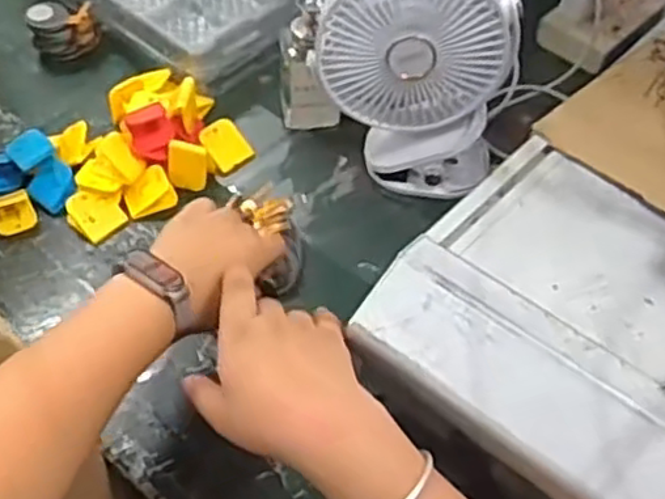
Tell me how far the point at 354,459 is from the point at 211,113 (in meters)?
0.478

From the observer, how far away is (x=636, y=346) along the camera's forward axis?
443 mm

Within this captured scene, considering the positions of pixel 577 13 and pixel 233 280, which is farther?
pixel 577 13

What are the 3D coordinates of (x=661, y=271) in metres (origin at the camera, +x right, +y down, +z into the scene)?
(0.189, 0.015, 0.475)

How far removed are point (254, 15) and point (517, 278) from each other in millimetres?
450

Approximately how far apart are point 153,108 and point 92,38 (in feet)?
0.641

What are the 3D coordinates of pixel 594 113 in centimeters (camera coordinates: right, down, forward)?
(17.3, -8.8, 55.7)

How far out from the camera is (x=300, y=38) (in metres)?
0.717

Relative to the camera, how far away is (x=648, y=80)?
1.910 feet

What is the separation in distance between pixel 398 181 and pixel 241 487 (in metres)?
0.317

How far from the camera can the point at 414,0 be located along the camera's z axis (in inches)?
24.50

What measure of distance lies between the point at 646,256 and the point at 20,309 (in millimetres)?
462

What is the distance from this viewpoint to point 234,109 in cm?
82.6

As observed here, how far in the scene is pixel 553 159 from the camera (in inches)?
21.39

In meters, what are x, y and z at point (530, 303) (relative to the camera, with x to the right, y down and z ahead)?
(0.111, 0.032, 0.462)

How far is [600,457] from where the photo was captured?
0.415 meters

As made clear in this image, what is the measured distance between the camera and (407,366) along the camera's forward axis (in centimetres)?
46.6

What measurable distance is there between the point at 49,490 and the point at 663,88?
1.556ft

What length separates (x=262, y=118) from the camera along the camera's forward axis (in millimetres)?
799
